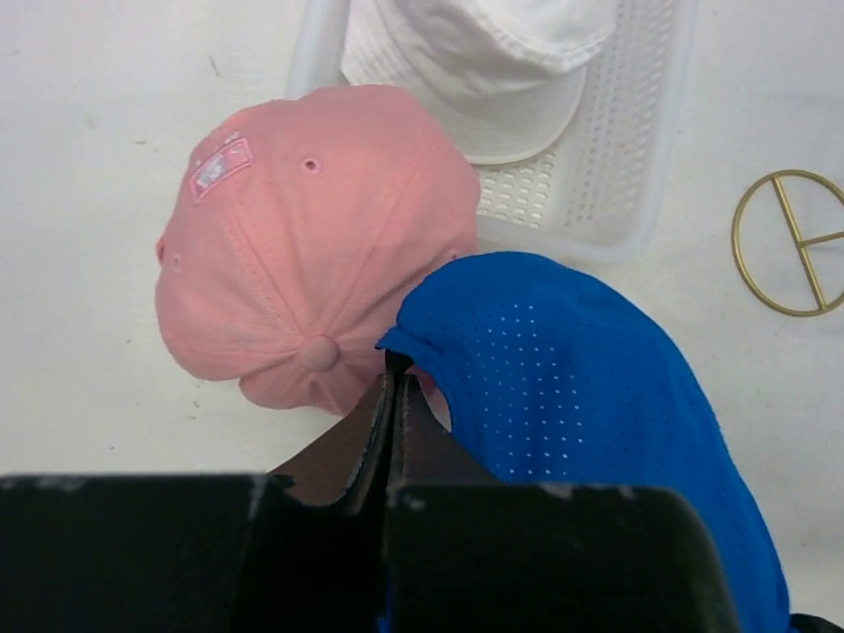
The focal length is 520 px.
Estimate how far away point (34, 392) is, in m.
0.39
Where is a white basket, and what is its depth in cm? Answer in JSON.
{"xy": [582, 201], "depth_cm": 43.1}
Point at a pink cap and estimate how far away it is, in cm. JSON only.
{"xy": [321, 203], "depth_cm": 19.8}
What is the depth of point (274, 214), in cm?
19.6
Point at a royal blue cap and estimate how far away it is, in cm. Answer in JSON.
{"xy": [567, 388], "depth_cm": 14.4}
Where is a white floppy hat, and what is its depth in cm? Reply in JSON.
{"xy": [493, 66], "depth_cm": 33.4}
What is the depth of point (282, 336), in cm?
20.0
